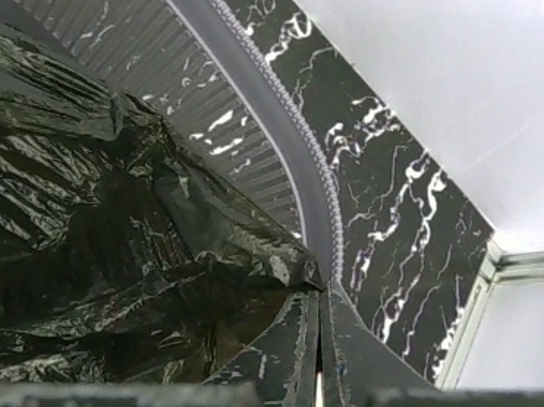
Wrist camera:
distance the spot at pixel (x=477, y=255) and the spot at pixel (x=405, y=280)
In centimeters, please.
13.9 cm.

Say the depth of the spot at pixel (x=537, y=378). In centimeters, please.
64.0 cm.

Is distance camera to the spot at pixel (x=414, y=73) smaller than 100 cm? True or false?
True.

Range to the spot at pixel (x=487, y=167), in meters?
0.679 m.

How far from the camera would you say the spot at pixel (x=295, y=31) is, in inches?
24.8 in.

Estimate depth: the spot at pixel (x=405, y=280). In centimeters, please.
65.3 cm.

